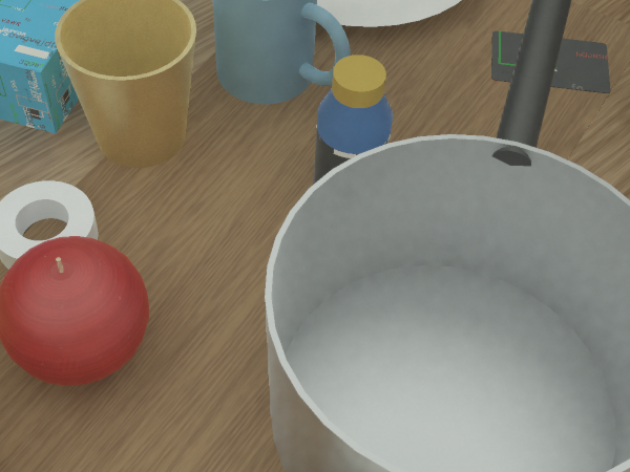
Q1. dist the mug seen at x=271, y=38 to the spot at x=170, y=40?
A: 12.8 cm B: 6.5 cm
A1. B

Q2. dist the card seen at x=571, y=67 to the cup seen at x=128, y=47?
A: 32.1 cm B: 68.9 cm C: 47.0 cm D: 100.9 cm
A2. A

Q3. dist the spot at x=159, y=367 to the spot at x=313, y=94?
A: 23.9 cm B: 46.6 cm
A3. A

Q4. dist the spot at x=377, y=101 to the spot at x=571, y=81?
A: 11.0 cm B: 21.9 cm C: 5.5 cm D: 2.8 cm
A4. B

